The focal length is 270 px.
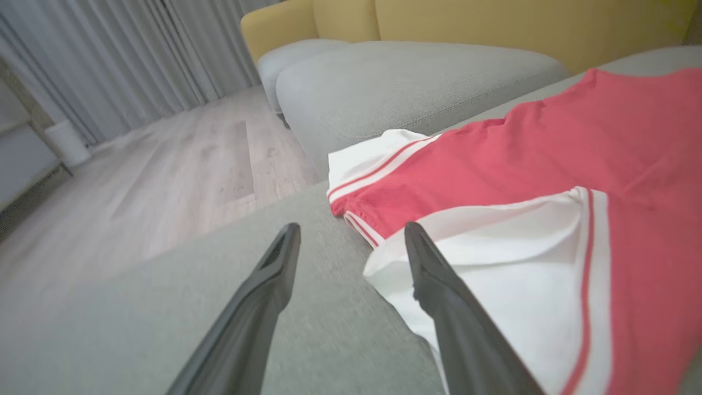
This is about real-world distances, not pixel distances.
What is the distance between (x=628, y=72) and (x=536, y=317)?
445 mm

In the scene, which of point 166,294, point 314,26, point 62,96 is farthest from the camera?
point 62,96

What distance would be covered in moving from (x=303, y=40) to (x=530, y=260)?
2.662 m

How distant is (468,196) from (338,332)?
5.61 inches

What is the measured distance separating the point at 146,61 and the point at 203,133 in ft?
5.023

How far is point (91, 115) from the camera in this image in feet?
9.029

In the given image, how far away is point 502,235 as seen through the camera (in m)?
0.164

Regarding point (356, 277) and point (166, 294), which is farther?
point (166, 294)

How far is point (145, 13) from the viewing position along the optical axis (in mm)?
2517

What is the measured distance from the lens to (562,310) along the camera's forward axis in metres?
0.127

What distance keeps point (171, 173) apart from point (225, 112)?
1158 millimetres

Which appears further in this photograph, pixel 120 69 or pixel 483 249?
pixel 120 69

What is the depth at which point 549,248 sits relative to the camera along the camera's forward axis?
151 mm

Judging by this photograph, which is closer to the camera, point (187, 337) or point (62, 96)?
point (187, 337)

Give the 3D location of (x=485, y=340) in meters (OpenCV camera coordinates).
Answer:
(0.031, 0.030, 0.060)

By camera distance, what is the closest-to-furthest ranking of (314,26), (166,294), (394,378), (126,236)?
(394,378) → (166,294) → (126,236) → (314,26)

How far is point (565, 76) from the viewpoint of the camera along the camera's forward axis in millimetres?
561

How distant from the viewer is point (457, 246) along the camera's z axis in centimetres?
16.9

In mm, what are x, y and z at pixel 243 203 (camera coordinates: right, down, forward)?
(-429, -22, 1069)

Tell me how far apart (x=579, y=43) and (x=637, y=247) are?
0.678 meters

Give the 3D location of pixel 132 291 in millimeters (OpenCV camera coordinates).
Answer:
(-212, 80, 252)

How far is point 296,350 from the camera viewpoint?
0.515 feet

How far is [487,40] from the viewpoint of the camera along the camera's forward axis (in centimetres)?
78.0
